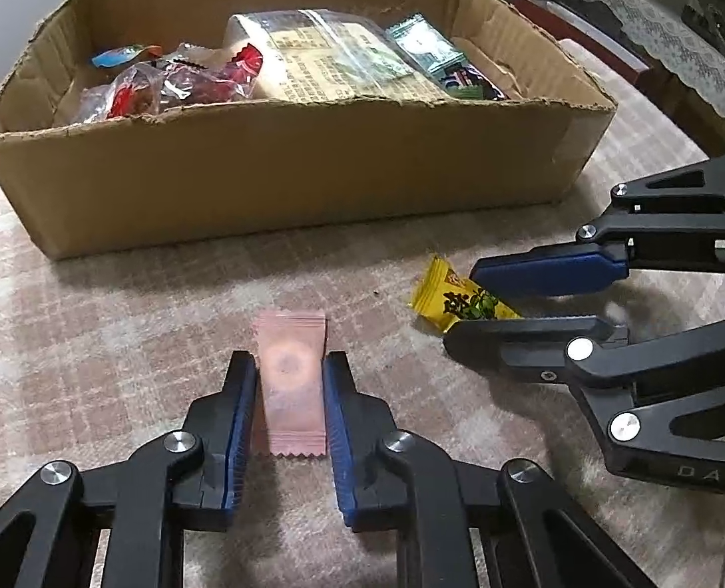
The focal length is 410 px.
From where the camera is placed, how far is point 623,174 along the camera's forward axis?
23.4 centimetres

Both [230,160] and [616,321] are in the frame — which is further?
[616,321]

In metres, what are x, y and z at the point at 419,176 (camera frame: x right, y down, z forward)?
(0.022, -0.042, 0.145)

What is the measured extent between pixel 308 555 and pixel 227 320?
81mm

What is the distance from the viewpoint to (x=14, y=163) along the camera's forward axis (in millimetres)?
83

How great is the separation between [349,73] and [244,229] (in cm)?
7.7

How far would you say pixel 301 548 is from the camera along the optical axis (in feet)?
0.33

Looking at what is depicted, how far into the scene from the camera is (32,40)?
0.355 ft

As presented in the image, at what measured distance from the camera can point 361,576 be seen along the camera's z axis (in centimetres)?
9.7

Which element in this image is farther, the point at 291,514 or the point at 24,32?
the point at 24,32

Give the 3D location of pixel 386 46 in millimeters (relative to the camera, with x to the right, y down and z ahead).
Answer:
(16, -121, 176)

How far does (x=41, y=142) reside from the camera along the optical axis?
0.08m

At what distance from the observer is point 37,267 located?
0.12m

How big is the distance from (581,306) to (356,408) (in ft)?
0.40

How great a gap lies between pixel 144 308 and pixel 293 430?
66mm

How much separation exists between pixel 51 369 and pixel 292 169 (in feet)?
0.35

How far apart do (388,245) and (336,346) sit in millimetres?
49

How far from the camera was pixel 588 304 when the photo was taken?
167mm

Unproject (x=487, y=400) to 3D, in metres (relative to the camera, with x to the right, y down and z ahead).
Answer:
(0.044, 0.037, 0.135)

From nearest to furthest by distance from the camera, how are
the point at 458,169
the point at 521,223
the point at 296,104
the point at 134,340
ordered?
the point at 296,104
the point at 134,340
the point at 458,169
the point at 521,223

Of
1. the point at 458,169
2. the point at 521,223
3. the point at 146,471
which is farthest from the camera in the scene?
the point at 521,223

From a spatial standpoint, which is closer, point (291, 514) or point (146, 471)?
point (146, 471)

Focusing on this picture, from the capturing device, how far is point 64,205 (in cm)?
10.4
